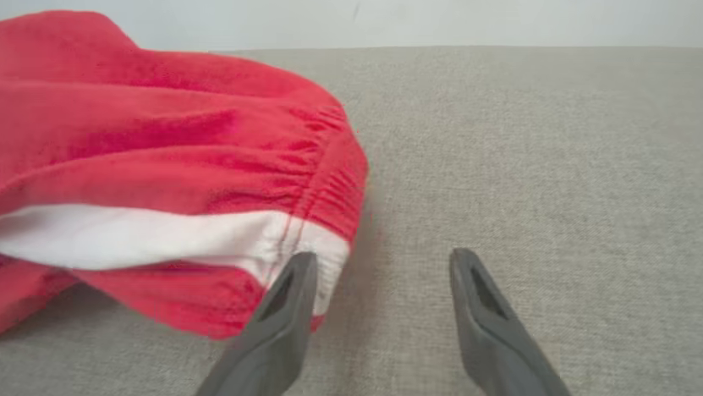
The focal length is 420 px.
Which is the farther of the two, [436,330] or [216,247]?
[436,330]

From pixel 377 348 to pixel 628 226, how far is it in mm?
125

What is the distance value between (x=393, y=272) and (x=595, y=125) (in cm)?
16.1

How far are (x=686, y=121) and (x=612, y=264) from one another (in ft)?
0.471

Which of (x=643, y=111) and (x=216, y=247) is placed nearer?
(x=216, y=247)

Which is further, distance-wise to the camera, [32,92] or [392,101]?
[392,101]

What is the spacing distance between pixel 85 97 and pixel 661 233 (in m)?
0.231

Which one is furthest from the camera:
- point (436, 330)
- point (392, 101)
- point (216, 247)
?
point (392, 101)

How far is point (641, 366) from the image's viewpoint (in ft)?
0.408

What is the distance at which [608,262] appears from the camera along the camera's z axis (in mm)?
158

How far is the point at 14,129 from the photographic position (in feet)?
0.487

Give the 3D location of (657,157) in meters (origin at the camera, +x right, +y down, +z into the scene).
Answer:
(0.163, -0.023, 0.206)

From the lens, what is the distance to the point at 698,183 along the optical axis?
0.616 ft

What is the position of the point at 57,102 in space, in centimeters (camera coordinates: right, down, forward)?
(-9.7, -3.1, 15.1)

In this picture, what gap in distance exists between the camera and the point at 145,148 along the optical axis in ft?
0.485

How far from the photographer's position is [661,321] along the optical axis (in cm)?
13.5

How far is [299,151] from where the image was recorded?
5.44 inches

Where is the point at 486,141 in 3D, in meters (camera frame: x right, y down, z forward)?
(0.077, -0.032, 0.234)

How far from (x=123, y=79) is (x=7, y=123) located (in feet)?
0.142

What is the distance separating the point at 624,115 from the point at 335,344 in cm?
22.6

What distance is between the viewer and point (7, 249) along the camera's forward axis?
149mm

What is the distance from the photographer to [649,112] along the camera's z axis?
0.803 feet

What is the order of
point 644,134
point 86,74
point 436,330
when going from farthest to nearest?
point 644,134 → point 86,74 → point 436,330
